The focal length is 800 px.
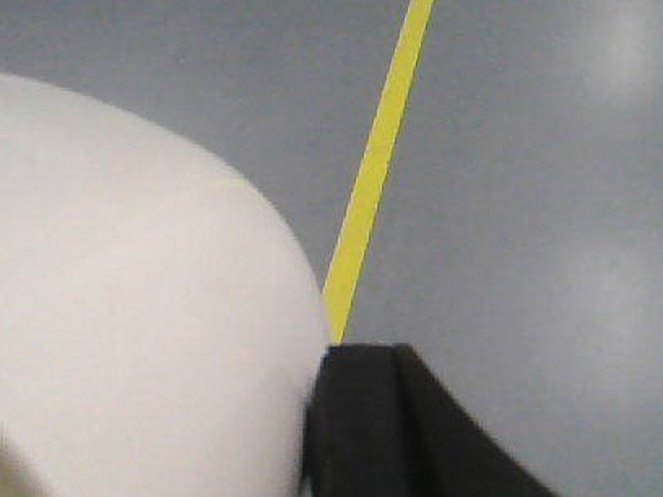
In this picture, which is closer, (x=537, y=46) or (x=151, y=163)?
(x=151, y=163)

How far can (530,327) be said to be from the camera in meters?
1.331

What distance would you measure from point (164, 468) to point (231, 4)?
1970 millimetres

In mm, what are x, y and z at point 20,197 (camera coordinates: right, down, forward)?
(-36, -6, 91)

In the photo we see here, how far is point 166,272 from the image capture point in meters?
0.101

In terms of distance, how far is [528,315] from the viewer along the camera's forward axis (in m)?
1.345

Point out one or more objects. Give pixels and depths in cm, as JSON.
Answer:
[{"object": "grey floor", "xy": [606, 148], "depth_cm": 157.7}, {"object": "white bin", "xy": [39, 294], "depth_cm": 8.2}]

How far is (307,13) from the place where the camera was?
191.4cm

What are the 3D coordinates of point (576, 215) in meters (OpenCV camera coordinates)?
(0.435, -0.061, 1.472)

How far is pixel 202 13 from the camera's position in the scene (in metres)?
1.918

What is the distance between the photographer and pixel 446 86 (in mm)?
1714

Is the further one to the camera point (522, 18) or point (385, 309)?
point (522, 18)

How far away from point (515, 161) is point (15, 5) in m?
1.315

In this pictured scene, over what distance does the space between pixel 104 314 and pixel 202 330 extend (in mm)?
16

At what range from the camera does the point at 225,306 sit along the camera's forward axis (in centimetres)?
10.7

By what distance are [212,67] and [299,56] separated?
0.202 m

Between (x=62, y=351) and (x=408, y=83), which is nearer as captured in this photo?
(x=62, y=351)

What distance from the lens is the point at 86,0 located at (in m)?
1.964
